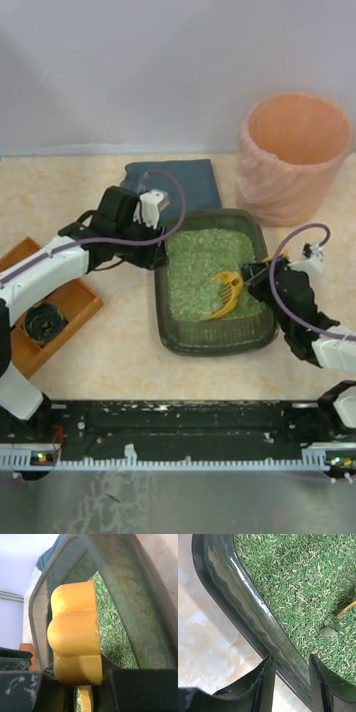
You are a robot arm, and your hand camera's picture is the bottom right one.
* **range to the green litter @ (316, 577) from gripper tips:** 127 mm.
